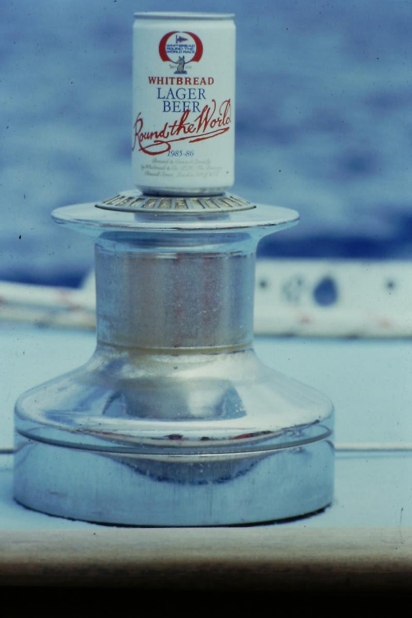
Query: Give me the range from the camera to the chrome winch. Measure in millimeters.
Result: approximately 1093 millimeters
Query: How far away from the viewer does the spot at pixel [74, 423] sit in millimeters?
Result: approximately 1086 millimeters
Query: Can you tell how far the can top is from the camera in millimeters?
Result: approximately 1067 millimeters
